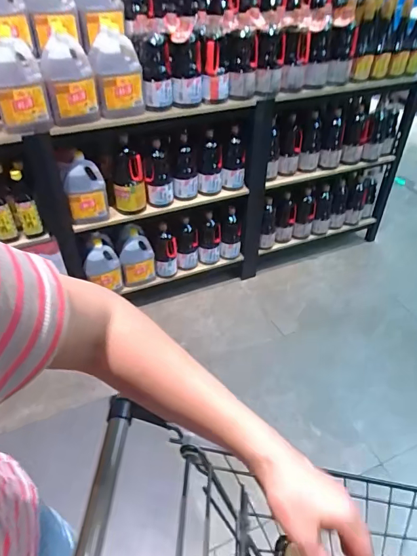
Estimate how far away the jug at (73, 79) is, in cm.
124.4
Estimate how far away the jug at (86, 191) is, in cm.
145.9
